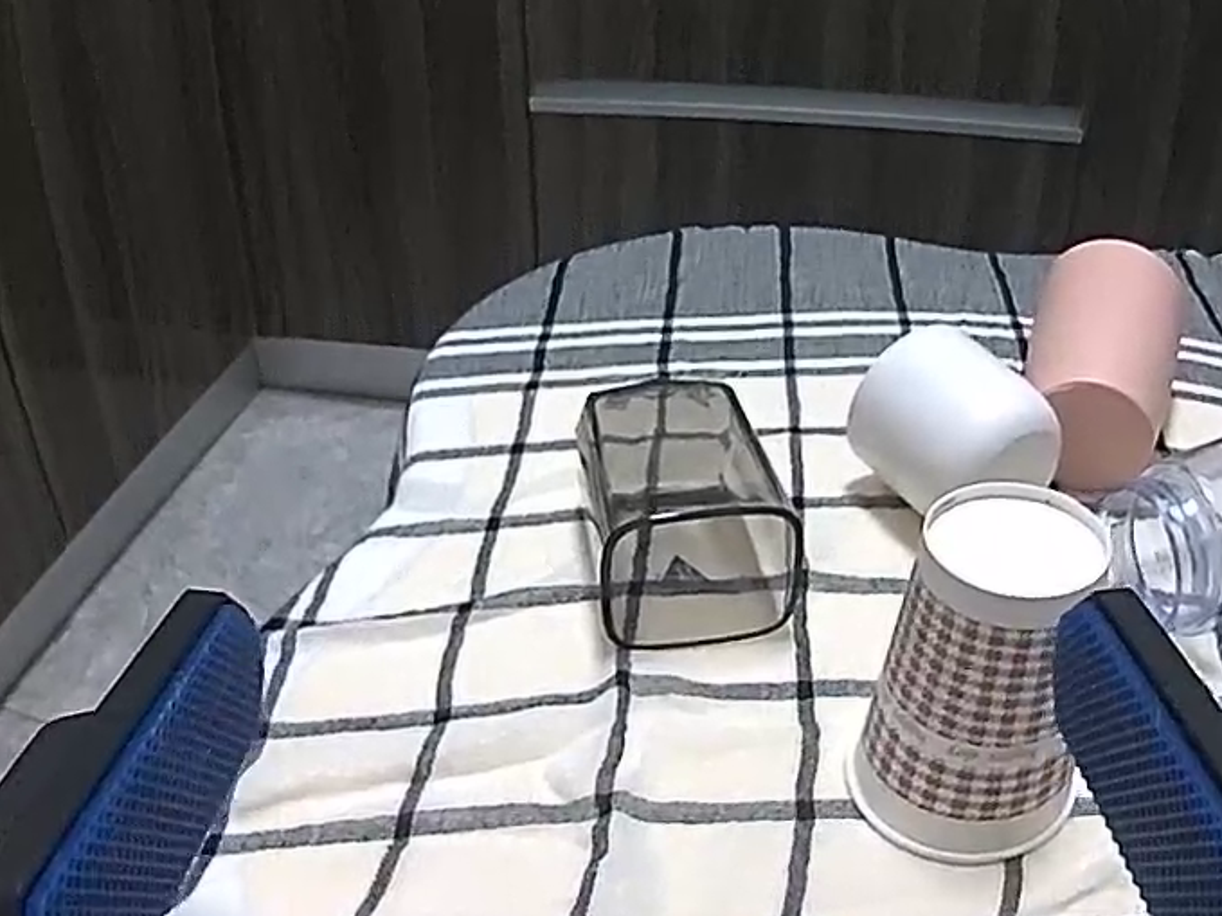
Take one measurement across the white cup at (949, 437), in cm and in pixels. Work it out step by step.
True span ≈ 6.6 cm
Opposite edges: (905, 504), (1001, 361)
Apparent span = sqrt((1001 - 905)^2 + (504 - 361)^2) = 172 px
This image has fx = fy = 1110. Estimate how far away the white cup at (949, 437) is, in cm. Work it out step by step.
Depth = focal length * true span / apparent span = 1110 * 6.6 / 172 = 42.6 cm
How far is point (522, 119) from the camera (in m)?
1.194
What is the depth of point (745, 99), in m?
1.144
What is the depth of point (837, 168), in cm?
116.0
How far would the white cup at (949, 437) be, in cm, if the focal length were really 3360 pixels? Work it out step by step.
Depth = focal length * true span / apparent span = 3360 * 6.6 / 172 = 128.9 cm
